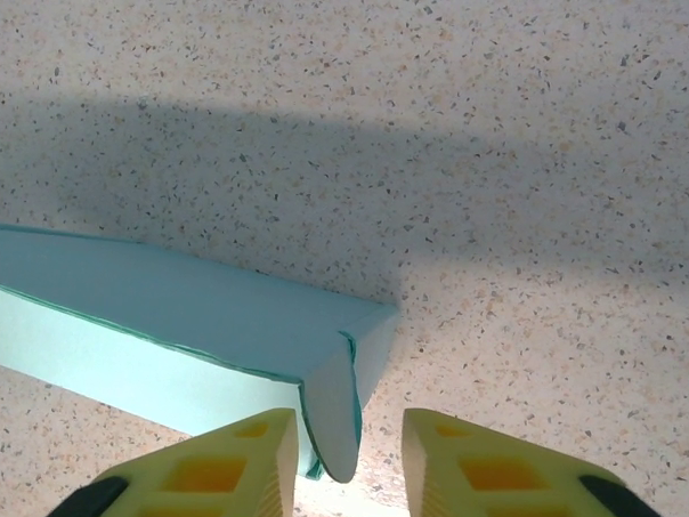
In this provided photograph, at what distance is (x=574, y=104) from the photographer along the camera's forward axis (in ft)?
0.705

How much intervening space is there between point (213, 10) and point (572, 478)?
0.279 metres

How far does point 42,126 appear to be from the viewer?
0.885 feet

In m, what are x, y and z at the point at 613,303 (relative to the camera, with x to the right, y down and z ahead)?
(0.125, 0.021, 0.206)

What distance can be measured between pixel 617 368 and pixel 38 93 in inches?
13.98

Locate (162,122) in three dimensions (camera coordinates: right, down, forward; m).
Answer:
(-0.104, -0.078, 0.255)

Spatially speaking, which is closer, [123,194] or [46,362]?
[46,362]

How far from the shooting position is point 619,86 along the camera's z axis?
21.2 cm

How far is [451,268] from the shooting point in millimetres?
220

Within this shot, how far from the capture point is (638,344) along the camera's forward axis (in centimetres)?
20.3

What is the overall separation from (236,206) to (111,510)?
0.653 ft

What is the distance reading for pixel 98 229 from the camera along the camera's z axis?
0.256m

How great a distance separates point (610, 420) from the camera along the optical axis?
202 mm

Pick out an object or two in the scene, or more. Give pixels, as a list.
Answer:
- box [181, 317]

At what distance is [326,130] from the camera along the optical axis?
0.776ft

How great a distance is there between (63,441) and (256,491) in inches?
10.02

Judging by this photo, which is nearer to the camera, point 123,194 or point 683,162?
point 683,162

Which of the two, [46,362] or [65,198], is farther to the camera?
[65,198]
